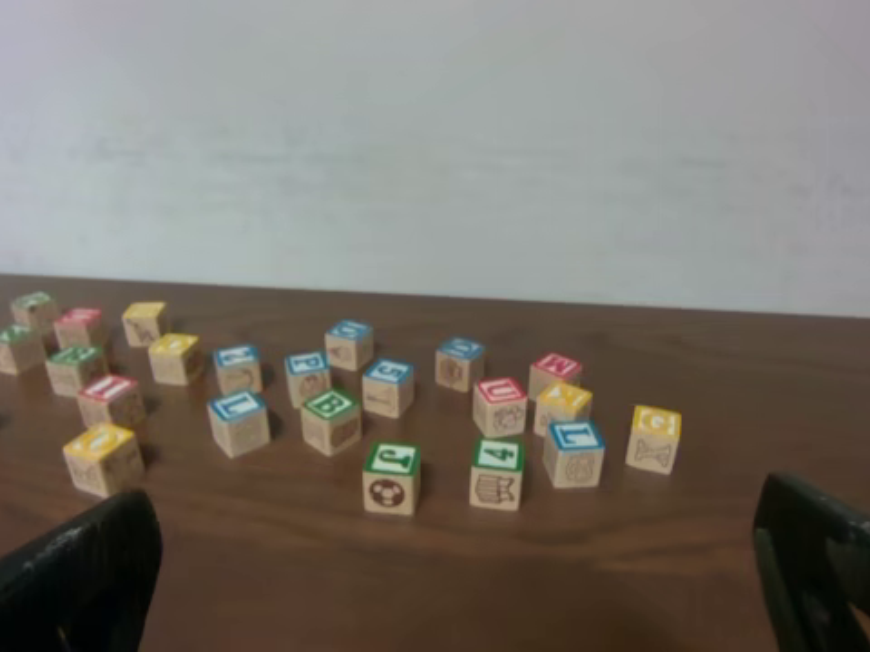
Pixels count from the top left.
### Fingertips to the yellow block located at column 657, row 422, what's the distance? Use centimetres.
32.9

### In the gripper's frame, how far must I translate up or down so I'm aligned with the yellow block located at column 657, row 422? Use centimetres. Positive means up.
-15.1

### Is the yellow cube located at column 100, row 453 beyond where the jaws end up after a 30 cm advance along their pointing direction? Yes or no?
no

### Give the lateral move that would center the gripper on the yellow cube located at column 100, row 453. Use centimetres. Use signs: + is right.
-20.7

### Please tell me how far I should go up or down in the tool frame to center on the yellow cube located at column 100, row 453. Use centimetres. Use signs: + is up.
-14.6

